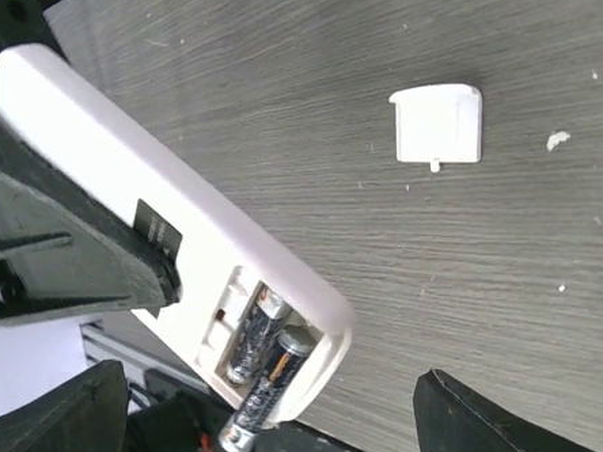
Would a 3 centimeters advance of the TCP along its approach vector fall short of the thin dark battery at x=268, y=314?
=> No
